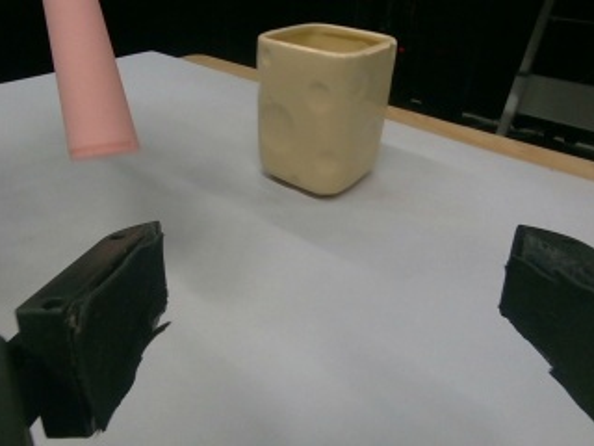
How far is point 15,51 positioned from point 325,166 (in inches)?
26.57

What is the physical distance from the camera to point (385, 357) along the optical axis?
0.674 feet

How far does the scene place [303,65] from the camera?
26.5 cm

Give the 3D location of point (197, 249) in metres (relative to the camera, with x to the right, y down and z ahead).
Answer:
(-0.066, 0.018, 0.266)

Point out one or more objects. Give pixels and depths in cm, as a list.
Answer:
- cup (327, 106): 27.1 cm

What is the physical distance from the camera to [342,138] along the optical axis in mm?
288

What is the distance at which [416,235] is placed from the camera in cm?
28.9

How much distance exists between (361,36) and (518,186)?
7.35 inches

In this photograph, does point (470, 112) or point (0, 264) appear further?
point (470, 112)

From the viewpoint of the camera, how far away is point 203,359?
20.0 cm

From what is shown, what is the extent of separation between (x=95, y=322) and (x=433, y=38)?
1834 mm

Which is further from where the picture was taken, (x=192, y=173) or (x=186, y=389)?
(x=192, y=173)

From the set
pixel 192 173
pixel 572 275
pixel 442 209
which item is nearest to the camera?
pixel 572 275

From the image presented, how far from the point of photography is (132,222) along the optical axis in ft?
0.942

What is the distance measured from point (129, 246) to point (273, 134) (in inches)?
9.45

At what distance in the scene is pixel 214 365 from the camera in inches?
7.77

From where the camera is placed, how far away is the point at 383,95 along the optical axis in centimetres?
30.8

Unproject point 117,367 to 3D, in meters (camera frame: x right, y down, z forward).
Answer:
(-0.032, 0.026, 0.072)
